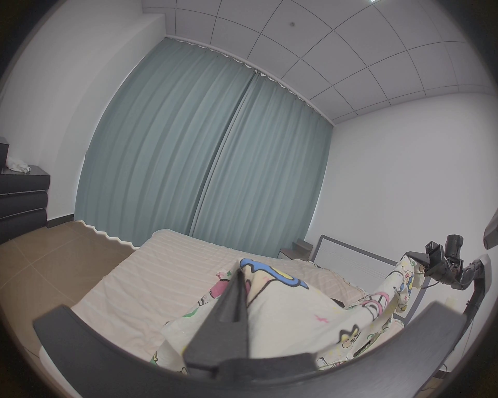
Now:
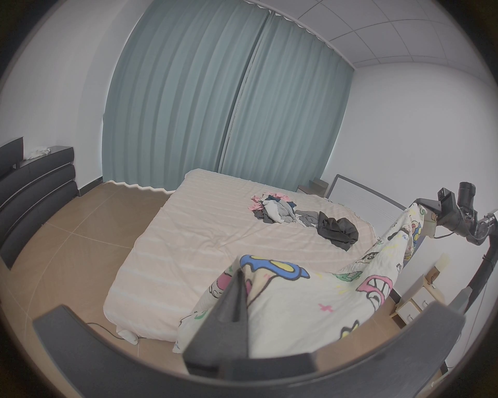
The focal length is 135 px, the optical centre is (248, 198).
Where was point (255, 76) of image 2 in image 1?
[236, 136]
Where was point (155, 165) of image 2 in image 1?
[125, 216]
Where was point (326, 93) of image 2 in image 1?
[307, 152]
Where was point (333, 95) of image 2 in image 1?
[313, 154]
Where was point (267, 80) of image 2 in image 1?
[248, 141]
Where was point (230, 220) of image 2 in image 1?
[178, 308]
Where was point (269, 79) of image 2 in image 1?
[250, 139]
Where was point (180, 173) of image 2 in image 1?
[150, 229]
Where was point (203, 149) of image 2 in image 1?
[176, 207]
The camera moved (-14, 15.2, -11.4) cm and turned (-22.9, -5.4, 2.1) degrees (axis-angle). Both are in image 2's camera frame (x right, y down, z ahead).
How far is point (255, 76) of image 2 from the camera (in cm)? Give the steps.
In image 1: (236, 136)
Lens distortion: too large to triangulate
Depth ≈ 126.5 cm
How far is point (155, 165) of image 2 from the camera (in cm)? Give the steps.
In image 1: (125, 216)
Lens distortion: too large to triangulate
Depth ≈ 146.4 cm
